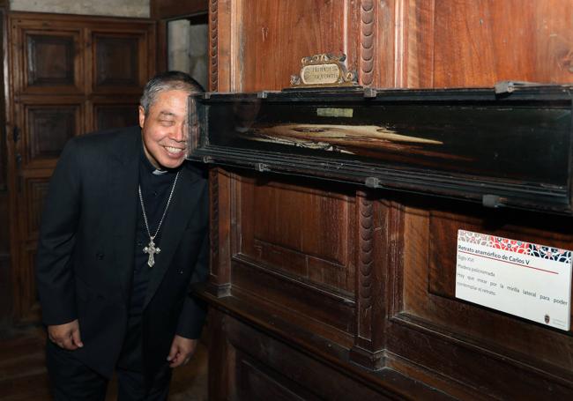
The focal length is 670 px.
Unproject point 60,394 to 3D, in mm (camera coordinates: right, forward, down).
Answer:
(-878, 2605, 753)

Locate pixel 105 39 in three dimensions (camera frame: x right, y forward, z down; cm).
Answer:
(-129, 477, -115)

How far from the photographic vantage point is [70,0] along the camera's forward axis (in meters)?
4.67

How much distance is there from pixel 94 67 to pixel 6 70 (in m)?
0.58

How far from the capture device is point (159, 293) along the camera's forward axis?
261 cm

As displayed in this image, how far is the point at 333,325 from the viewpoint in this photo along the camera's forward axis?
6.07ft

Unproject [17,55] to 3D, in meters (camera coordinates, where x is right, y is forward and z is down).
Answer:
(-1.82, 4.52, -0.97)

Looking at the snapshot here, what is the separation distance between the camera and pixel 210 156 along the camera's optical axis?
2072 mm

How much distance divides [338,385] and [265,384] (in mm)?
409

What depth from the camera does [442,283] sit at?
1571mm

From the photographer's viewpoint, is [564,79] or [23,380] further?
[23,380]

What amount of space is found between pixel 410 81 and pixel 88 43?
12.0 ft

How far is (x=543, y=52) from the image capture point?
129 cm

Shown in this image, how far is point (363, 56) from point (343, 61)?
3.0 inches

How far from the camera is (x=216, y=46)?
2156mm

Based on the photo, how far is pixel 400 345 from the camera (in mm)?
1666

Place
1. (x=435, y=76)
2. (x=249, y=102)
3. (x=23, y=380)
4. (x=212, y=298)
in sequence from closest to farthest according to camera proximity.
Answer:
(x=435, y=76)
(x=249, y=102)
(x=212, y=298)
(x=23, y=380)

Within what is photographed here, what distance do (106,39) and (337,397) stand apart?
368 centimetres

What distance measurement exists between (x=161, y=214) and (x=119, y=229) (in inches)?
7.9

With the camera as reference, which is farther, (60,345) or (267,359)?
(60,345)

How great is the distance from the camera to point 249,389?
2.26 metres

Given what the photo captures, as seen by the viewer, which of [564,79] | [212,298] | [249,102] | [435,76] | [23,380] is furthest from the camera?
[23,380]

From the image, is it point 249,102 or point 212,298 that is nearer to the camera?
point 249,102
